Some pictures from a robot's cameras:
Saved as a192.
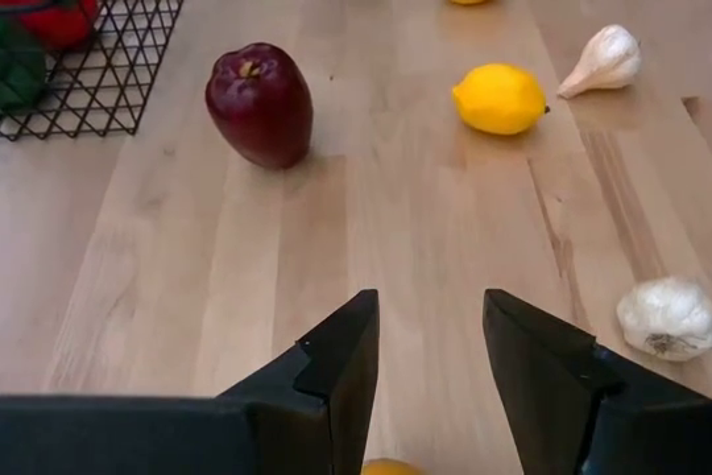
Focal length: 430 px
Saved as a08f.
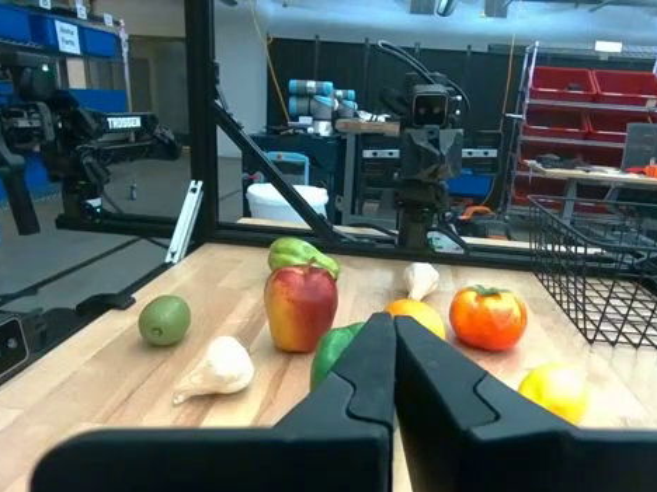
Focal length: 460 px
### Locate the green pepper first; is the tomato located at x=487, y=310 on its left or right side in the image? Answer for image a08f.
Right.

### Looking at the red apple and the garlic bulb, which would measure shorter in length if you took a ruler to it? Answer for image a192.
The garlic bulb.

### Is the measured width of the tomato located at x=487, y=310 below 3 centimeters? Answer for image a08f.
No.

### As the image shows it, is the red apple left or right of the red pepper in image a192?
Right.

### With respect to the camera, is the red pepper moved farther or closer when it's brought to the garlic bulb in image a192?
Closer.

